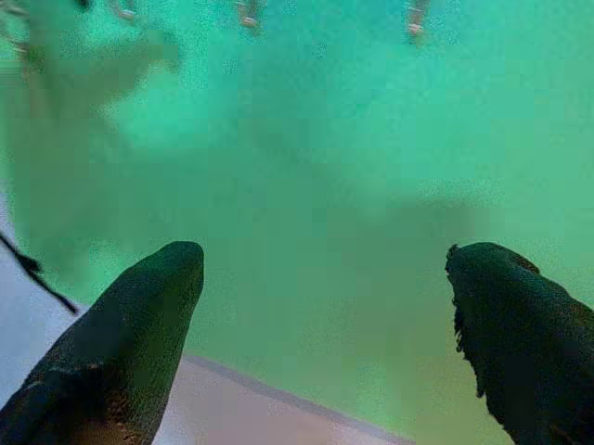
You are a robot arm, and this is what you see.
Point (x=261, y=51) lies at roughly 20 cm from the camera.
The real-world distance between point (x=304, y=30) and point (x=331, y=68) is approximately 2 cm.
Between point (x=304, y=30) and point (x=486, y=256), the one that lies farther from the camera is point (x=304, y=30).
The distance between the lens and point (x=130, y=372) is 6 cm.
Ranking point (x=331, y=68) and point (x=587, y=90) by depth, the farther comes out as point (x=331, y=68).
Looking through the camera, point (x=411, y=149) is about 19 cm away.
